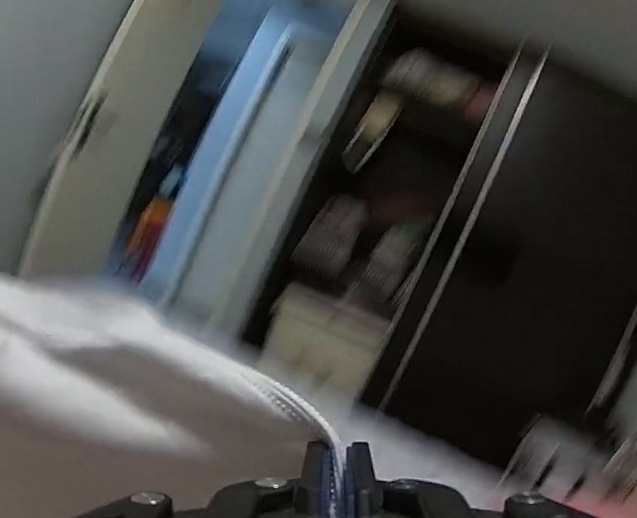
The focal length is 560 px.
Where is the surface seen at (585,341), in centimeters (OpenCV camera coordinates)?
(127.8, 37.4, 248.6)

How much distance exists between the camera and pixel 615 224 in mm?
2500

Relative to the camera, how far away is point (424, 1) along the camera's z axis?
2.852m

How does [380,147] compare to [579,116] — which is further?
[380,147]

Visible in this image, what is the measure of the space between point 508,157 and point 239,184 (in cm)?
209.0

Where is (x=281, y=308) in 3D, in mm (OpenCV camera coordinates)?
(-195, 256, 2948)

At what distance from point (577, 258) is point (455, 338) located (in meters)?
0.716

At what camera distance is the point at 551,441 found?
1873mm

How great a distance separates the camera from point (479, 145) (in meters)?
2.681

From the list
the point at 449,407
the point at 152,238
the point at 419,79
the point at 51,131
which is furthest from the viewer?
the point at 152,238

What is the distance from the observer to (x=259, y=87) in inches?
161.85

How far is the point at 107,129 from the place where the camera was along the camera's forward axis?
2.473 meters

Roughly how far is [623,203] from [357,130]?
1.469 metres

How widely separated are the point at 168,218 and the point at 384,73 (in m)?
2.108

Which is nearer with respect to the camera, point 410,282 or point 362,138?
point 410,282

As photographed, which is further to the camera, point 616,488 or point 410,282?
point 410,282

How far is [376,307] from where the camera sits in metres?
2.867

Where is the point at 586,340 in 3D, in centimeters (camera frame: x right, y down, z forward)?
(128.2, 36.7, 248.7)

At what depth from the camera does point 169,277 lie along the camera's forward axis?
4.175 meters

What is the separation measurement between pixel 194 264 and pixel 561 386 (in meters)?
2.707

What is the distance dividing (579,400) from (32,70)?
284.0 centimetres

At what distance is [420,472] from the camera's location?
1.455m

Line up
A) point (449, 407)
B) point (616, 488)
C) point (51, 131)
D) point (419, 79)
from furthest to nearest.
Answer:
1. point (419, 79)
2. point (449, 407)
3. point (51, 131)
4. point (616, 488)
